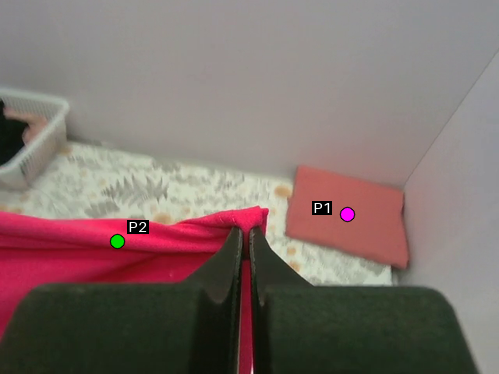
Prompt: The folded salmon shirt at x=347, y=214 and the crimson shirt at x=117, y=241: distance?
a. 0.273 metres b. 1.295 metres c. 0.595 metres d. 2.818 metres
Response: c.

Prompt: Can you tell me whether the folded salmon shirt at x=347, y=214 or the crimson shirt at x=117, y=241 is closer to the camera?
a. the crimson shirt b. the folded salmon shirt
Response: a.

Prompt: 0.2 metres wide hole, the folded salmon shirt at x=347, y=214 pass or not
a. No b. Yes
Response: a.

